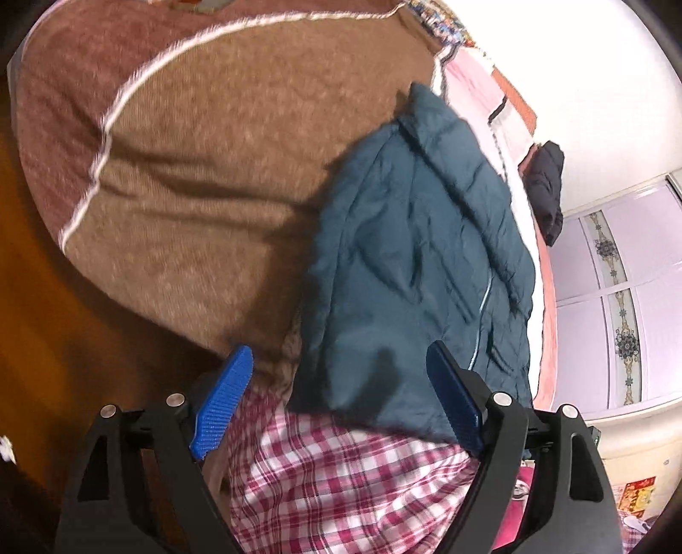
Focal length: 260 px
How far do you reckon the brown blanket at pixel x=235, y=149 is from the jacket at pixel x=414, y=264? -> Approximately 17.2 centimeters.
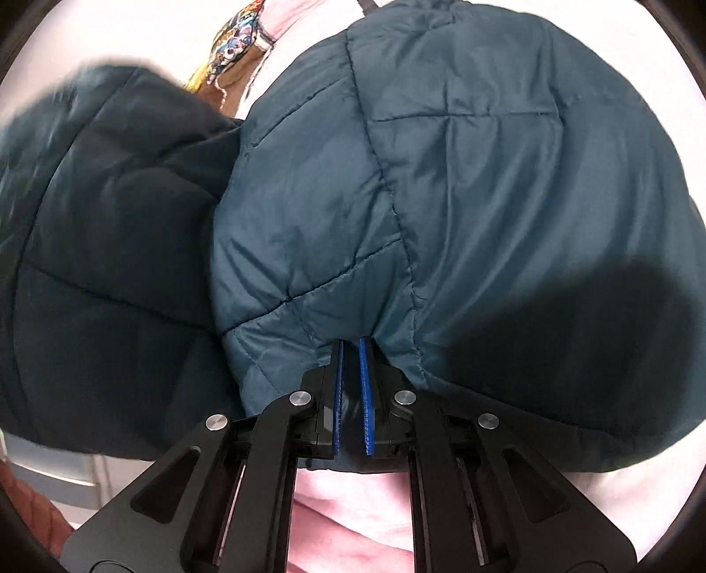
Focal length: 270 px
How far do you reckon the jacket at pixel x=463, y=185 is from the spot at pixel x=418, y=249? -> Approximately 2.9 centimeters.
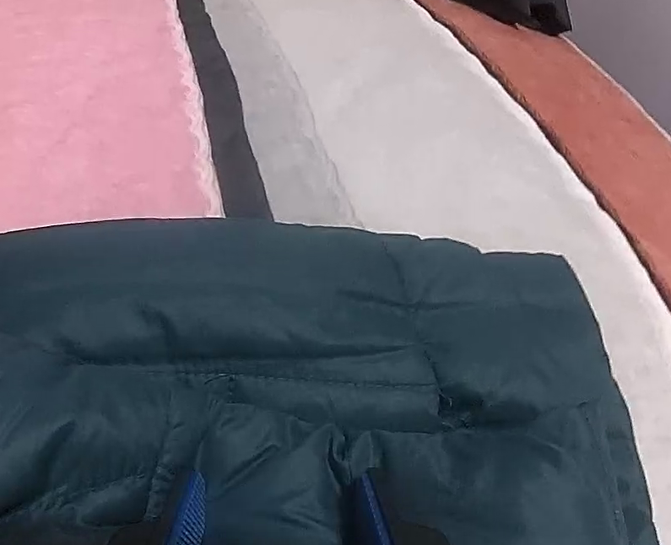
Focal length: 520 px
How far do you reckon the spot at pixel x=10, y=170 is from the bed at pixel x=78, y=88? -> Approximately 9.5 centimeters.
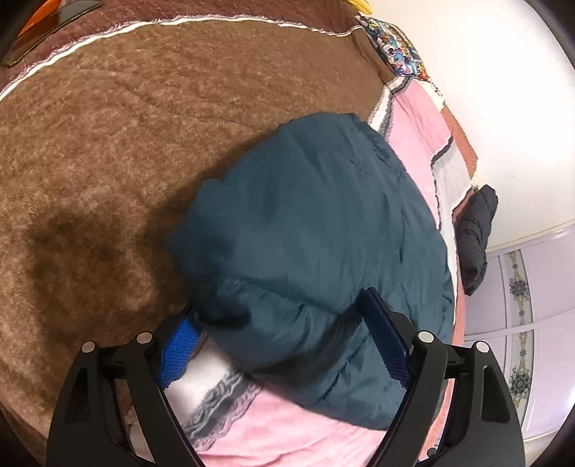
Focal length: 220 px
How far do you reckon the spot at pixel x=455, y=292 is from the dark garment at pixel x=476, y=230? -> Approximately 44.9 centimeters.
